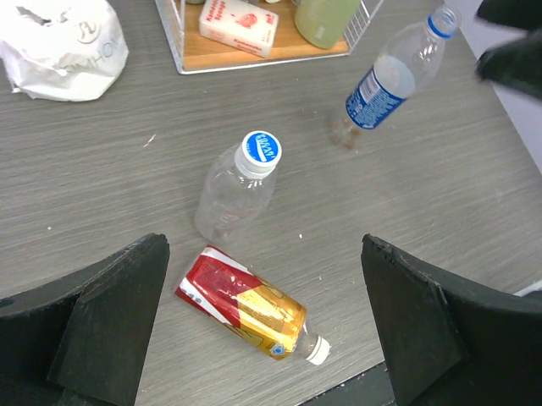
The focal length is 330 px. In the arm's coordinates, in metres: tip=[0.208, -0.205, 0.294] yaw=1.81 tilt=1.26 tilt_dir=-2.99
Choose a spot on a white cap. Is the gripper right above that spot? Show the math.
White cap: at (258, 154)
Spot straight below the gripper: (210, 295)
Error right in the image ≈ 0.012 m
Error up in the image ≈ 0.083 m
Image right, in the arm's axes = (cos(yaw), sin(yaw)) = (cos(1.81), sin(1.81)) = (-0.237, 0.972)
Image up, in the arm's axes = (-sin(yaw), cos(yaw)) = (-0.972, -0.237)
Move = error right × image right + error up × image up = 0.012 × (-0.237, 0.972) + 0.083 × (-0.972, -0.237) = (-0.084, -0.008) m
Goal = tip + move = (0.208, -0.205) + (-0.084, -0.008) = (0.124, -0.213) m
Distance to move = √((-0.084)² + (-0.008)²) = 0.084 m
Lined up (within 0.02 m)? 0.084 ≥ 0.02, so no
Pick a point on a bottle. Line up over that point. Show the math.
Bottle: at (407, 63)
Spot straight below the gripper: (210, 295)
Error right in the image ≈ 0.190 m
Error up in the image ≈ 0.244 m
Image right, in the arm's axes = (cos(yaw), sin(yaw)) = (cos(1.81), sin(1.81)) = (-0.237, 0.972)
Image up, in the arm's axes = (-sin(yaw), cos(yaw)) = (-0.972, -0.237)
Move = error right × image right + error up × image up = 0.190 × (-0.237, 0.972) + 0.244 × (-0.972, -0.237) = (-0.282, 0.127) m
Goal = tip + move = (0.208, -0.205) + (-0.282, 0.127) = (-0.074, -0.078) m
Distance to move = √((-0.282)² + 0.127²) = 0.309 m
Already lined up (within 0.02 m)? 0.309 ≥ 0.02, so no
